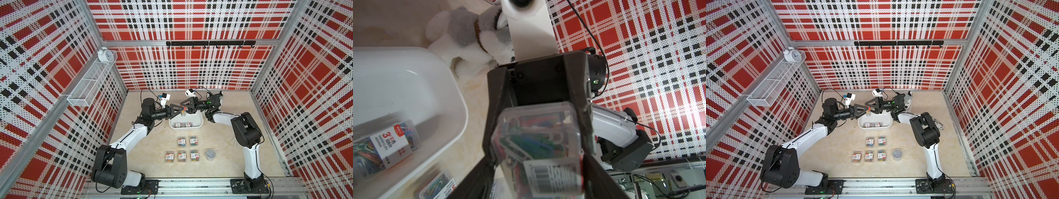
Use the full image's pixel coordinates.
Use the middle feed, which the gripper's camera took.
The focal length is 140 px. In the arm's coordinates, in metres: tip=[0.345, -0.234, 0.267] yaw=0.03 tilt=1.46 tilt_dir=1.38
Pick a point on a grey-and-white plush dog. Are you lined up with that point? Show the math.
Grey-and-white plush dog: pixel (466, 35)
Going straight down, the gripper lands at: (380, 194)
Gap right in the image: about -0.049 m, after correcting for the viewing angle (in raw pixels, the point is right of the landing spot)
Gap up in the image: about 0.248 m
Image right, in the arm's axes = (cos(yaw), sin(yaw)) = (cos(0.03), sin(0.03)) = (1.000, 0.030)
Image up, in the arm's axes = (-sin(yaw), cos(yaw)) = (-0.030, 1.000)
Move = gap right * image right + gap up * image up = -0.049 * (1.000, 0.030) + 0.248 * (-0.030, 1.000) = (-0.056, 0.247) m
Goal = tip + move = (0.345, -0.234) + (-0.056, 0.247) = (0.289, 0.013) m
Distance to move = sqrt((-0.056)^2 + 0.247^2) = 0.253 m
Lined up (within 0.02 m)? 0.253 >= 0.02, so no
